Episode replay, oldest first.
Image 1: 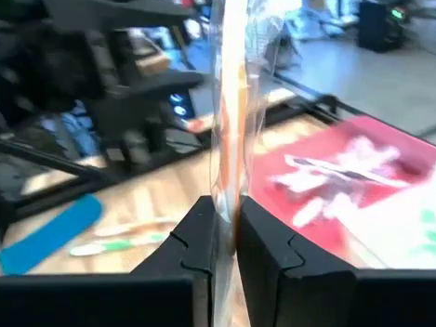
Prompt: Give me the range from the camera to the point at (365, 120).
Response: The depth is 55.2 centimeters.

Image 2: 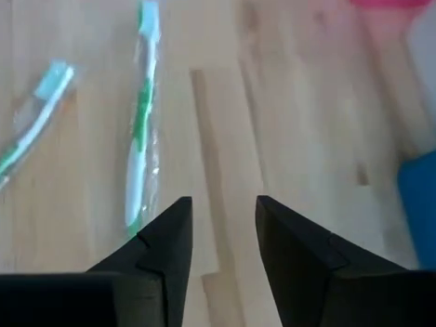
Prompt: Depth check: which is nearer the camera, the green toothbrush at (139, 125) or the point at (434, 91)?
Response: The green toothbrush at (139, 125), by the look of it.

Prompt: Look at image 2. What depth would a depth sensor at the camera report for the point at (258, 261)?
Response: Close to 21.8 centimeters.

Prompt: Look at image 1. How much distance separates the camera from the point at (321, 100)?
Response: Depth: 73.6 centimeters.

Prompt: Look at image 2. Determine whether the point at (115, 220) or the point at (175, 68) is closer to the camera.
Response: The nearer one is the point at (115, 220).

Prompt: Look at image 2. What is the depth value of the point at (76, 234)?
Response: 19.8 centimeters, roughly.

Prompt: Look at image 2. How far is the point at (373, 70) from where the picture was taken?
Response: Looks like 27.6 centimeters.

